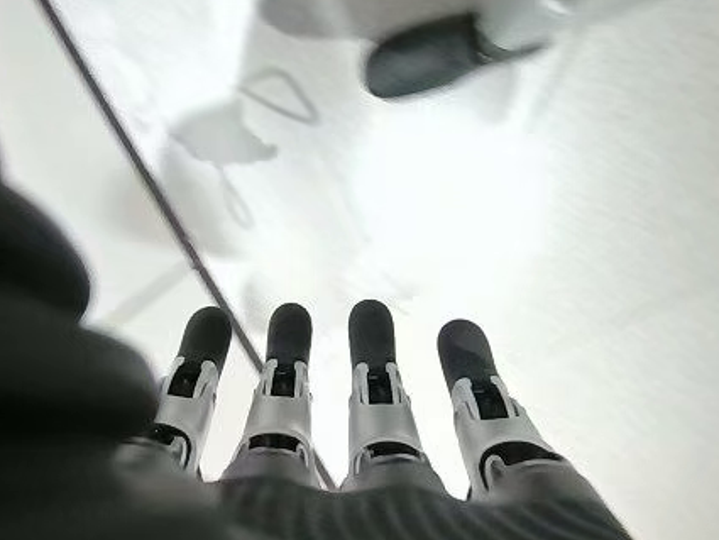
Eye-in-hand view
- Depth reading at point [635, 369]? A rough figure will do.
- About 59cm.
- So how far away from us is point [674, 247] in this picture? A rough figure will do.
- It's about 56cm away.
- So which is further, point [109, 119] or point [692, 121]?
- I'd go with point [692, 121].
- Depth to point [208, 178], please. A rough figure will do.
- Somewhere near 51cm.
